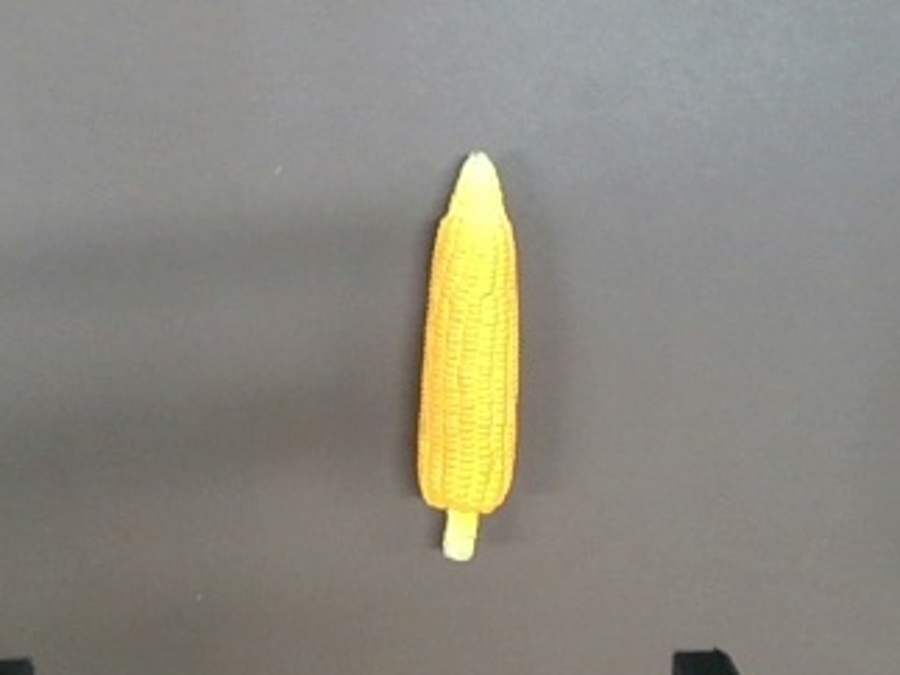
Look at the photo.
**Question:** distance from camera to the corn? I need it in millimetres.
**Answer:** The depth is 532 mm.

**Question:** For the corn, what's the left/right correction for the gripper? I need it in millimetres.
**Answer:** About 33 mm right, I think.

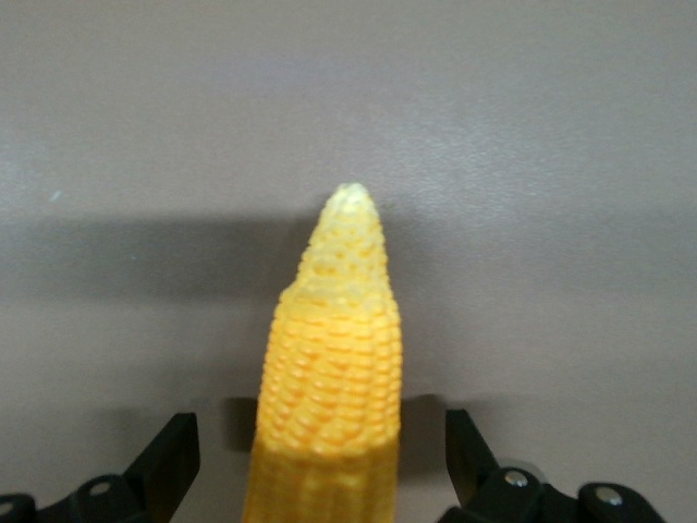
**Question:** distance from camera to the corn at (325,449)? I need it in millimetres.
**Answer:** The depth is 115 mm.

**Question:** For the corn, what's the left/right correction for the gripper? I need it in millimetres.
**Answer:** About 3 mm right, I think.

